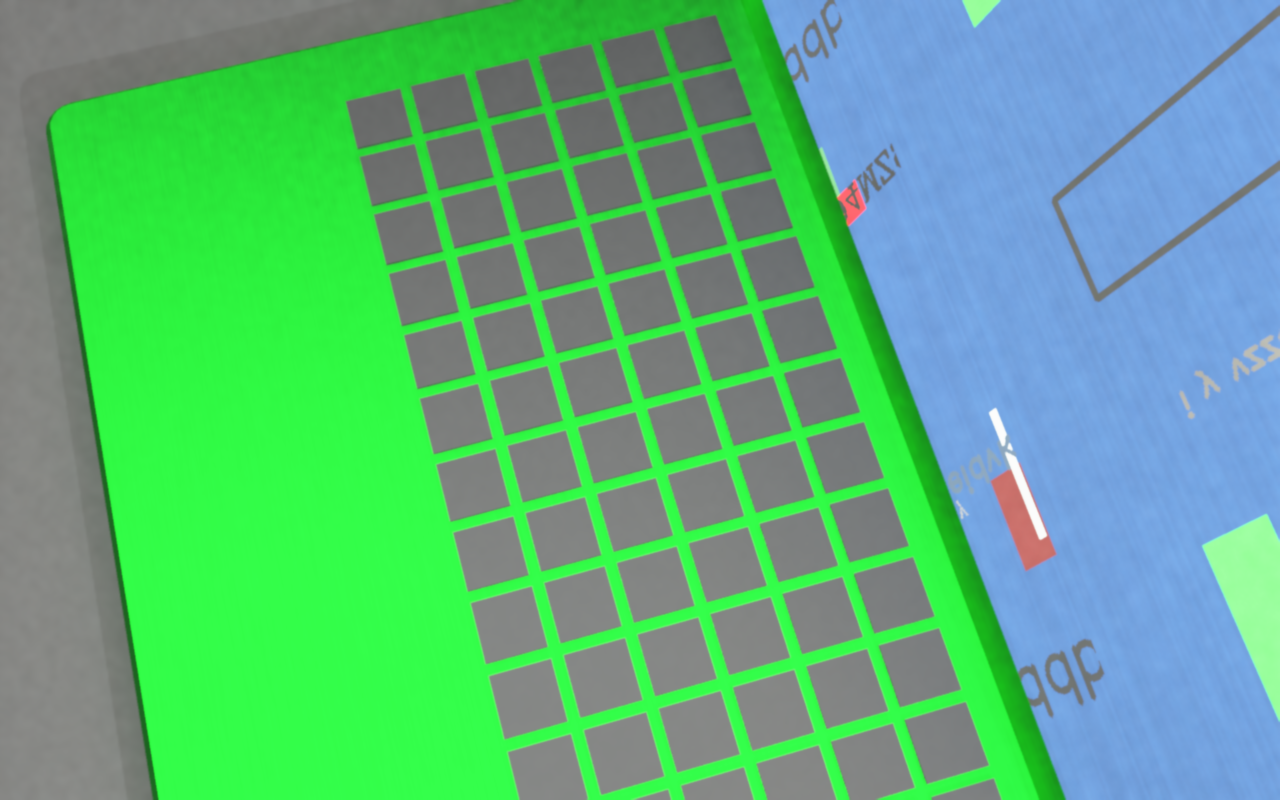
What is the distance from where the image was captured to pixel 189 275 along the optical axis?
0.397 meters

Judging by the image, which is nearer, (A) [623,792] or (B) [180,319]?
(A) [623,792]

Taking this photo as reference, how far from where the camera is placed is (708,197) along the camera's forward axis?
0.406 metres

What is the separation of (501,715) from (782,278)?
139 millimetres

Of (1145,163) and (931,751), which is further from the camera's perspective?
(931,751)

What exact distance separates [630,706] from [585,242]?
12.8 centimetres

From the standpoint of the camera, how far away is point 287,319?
39.2cm

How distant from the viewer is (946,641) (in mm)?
362

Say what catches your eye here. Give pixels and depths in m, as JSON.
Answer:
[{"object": "laptop", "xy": [698, 403], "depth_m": 0.384}]

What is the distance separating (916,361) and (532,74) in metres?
0.140

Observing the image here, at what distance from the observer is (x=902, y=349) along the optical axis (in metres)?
0.379

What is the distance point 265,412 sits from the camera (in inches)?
15.06

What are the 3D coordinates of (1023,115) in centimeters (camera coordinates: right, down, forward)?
(8.9, -6.6, 33.6)

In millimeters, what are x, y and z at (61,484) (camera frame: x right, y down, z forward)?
(-154, 23, 387)

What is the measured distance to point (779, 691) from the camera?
1.170ft

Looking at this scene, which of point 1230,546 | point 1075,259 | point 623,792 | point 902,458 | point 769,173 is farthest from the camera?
point 769,173

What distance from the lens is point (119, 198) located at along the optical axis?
40.5 centimetres

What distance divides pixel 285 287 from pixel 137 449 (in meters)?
0.058
